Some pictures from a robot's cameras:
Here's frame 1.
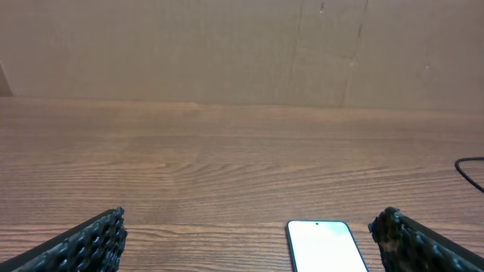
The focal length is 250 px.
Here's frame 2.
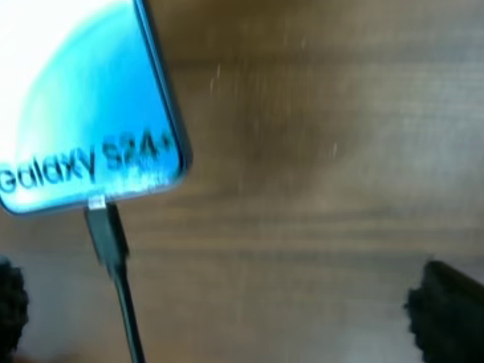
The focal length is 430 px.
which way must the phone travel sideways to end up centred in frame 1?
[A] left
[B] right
[A] left
